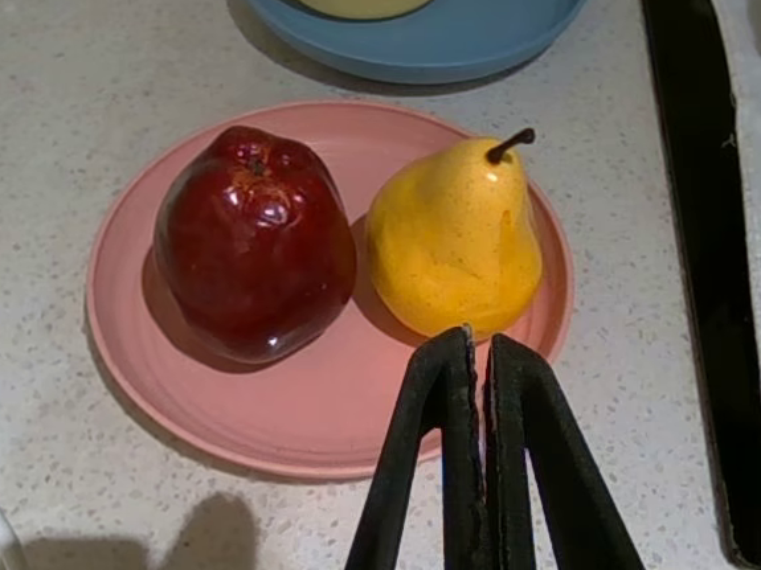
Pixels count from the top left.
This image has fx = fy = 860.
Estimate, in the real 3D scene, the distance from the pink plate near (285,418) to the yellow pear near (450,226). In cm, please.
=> 9.6 cm.
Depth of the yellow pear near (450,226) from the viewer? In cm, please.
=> 30.7 cm.
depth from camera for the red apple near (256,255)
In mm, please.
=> 288 mm.
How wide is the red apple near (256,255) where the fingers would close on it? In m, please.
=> 0.068 m.
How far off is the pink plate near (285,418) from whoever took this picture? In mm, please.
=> 332 mm.
